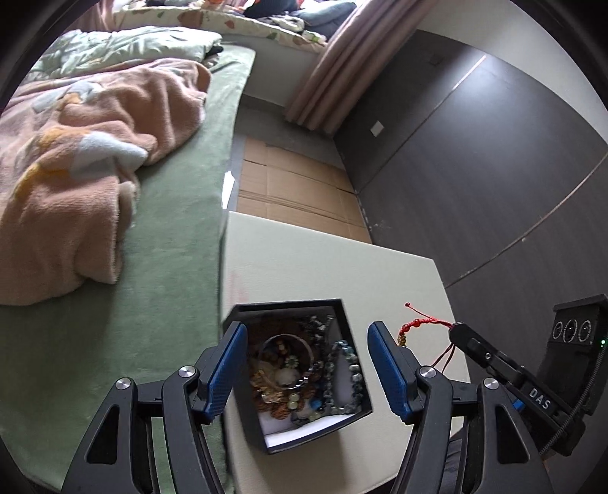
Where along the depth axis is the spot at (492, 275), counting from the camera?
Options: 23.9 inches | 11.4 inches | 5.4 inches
23.9 inches
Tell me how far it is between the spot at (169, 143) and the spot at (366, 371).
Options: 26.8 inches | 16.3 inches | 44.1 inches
16.3 inches
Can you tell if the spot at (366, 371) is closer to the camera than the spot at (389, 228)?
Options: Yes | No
Yes
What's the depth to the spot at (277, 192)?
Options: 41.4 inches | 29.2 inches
41.4 inches
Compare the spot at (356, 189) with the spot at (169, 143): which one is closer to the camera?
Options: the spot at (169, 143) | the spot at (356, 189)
the spot at (169, 143)
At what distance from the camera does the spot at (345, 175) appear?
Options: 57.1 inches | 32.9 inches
57.1 inches
